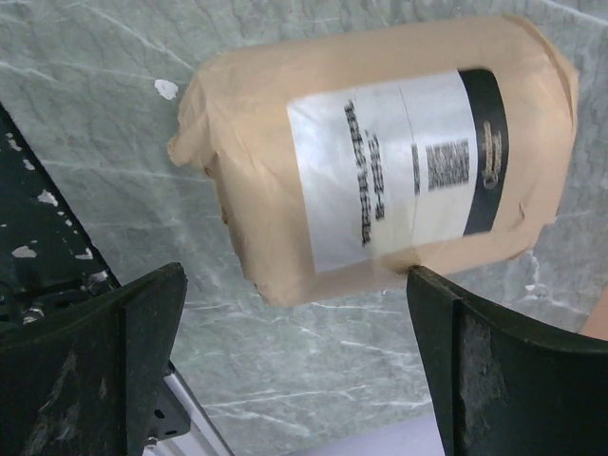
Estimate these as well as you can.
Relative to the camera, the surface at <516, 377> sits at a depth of 2.8 inches.
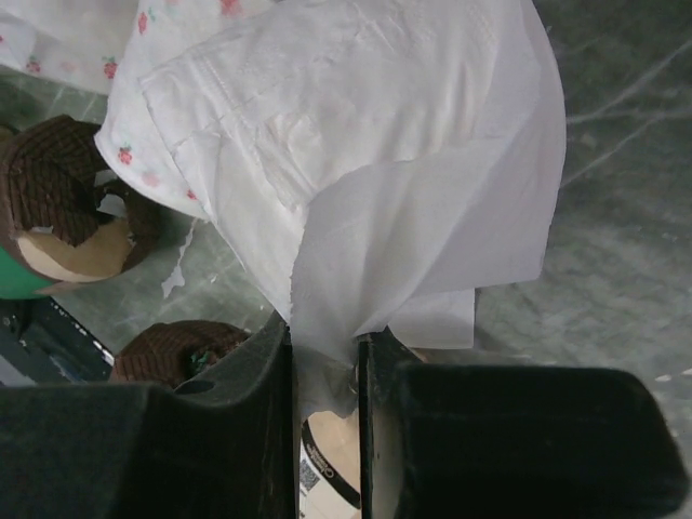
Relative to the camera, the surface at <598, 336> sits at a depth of 9.9 inches.
